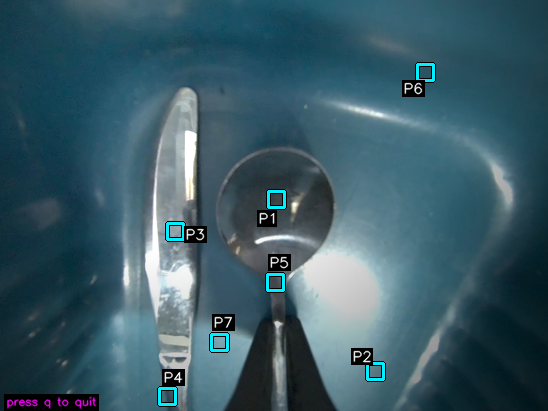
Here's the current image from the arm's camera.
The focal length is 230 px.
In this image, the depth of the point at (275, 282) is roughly 0.082 m.
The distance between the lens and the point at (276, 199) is 0.071 m.
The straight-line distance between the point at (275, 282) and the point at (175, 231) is 0.037 m.
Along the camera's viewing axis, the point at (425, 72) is 0.064 m out.
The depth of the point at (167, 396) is 0.106 m.
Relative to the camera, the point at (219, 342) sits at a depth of 0.098 m.
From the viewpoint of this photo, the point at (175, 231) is 0.075 m away.
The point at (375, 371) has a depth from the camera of 0.108 m.
